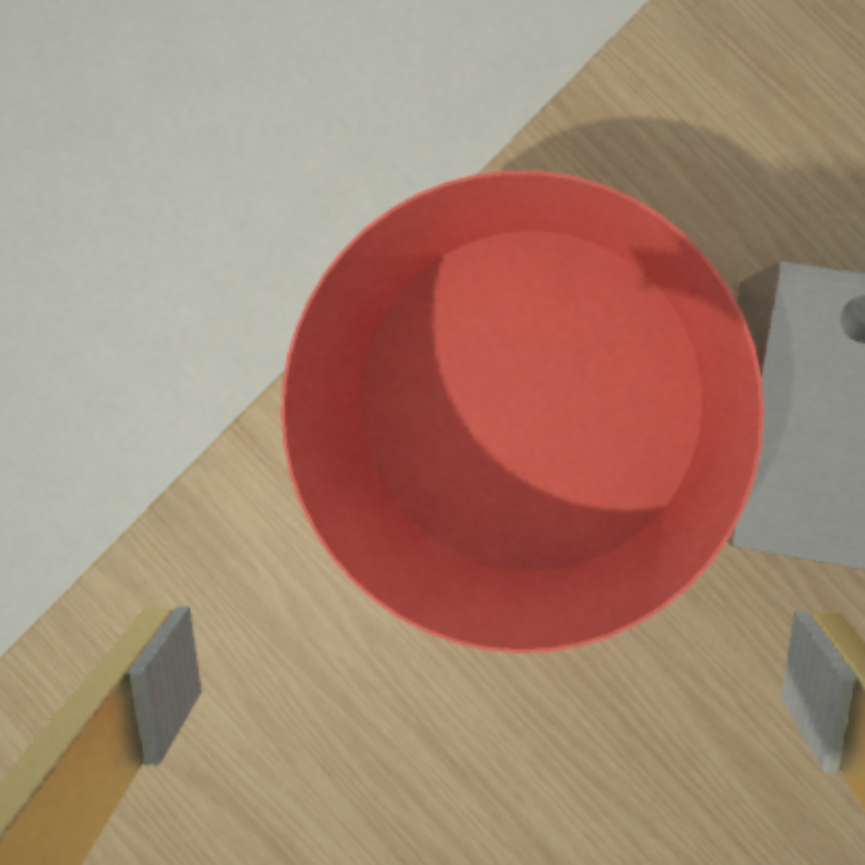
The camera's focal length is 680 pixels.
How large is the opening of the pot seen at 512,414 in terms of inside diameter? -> 16.0 cm
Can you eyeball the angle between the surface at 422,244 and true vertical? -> 1 degree
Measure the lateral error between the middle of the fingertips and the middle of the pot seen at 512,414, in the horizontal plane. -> 3.4 cm
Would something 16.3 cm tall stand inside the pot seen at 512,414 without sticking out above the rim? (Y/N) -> N
